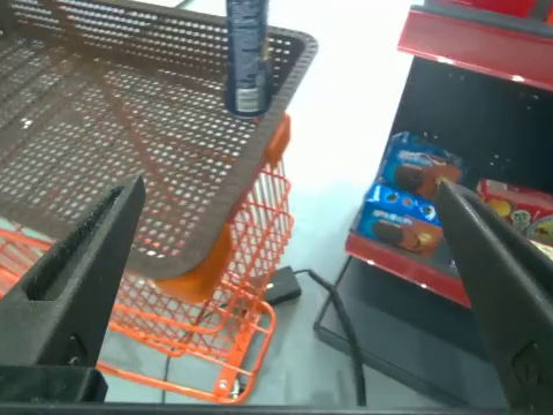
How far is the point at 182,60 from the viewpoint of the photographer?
504 millimetres

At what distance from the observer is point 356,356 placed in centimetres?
92.0

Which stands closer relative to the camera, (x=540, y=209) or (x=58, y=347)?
(x=58, y=347)

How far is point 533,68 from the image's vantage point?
14.19 inches

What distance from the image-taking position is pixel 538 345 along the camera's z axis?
0.272 ft

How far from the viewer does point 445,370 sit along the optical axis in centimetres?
88.6

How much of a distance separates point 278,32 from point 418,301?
793 millimetres

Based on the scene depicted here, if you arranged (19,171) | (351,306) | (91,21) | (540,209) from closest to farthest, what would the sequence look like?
(19,171) → (91,21) → (540,209) → (351,306)

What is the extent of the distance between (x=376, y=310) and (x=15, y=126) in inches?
33.72

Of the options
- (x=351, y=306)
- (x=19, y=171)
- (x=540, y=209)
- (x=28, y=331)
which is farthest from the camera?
(x=351, y=306)

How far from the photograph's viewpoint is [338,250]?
3.706ft

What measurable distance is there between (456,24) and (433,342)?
78.0 cm

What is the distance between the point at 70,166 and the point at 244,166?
0.722 ft

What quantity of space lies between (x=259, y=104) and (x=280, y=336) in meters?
0.717

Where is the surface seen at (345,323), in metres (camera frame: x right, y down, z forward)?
(0.168, 0.287, 0.936)

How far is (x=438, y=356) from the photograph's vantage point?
2.971 feet

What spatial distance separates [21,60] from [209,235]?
0.469m

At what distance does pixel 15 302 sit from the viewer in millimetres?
74

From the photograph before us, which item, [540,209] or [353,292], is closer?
[540,209]

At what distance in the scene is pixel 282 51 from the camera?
0.455 m

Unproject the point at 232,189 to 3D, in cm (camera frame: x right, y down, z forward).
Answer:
(-3.8, -1.5, 31.9)

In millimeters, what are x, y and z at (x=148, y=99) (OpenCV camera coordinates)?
(-171, -143, 491)

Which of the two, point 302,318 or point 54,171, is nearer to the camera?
point 54,171
